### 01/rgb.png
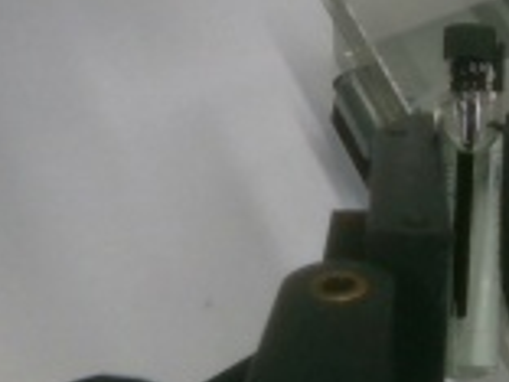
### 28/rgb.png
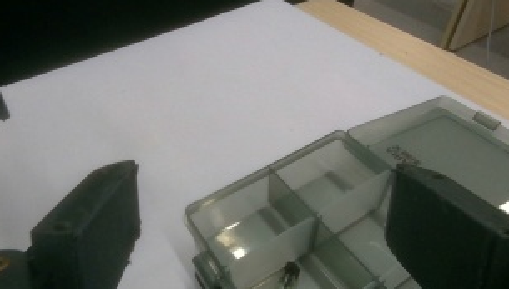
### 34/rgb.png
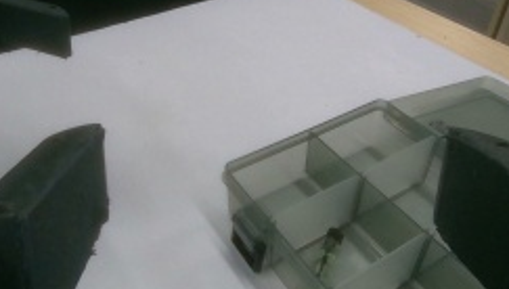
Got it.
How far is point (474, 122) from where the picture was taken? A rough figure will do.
36 centimetres

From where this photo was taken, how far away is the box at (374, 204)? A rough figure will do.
26 centimetres

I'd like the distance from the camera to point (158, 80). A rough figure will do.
41 centimetres

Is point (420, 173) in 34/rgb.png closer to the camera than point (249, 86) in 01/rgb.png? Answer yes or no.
no

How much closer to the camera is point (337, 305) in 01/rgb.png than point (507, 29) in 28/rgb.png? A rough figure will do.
172 centimetres

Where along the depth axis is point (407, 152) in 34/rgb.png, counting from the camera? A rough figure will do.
28 centimetres

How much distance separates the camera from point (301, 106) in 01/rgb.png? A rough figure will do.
22 centimetres

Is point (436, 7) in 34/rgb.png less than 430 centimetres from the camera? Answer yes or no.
yes

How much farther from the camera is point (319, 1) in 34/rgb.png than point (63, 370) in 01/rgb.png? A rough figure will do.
34 centimetres

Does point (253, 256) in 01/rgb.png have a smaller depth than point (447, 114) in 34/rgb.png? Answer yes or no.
yes

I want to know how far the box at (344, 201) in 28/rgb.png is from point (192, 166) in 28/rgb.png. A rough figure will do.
13 centimetres

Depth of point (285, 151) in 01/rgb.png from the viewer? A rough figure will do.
21 centimetres

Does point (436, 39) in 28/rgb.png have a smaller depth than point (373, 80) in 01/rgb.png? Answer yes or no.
no

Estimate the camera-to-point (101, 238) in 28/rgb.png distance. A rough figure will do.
6 centimetres

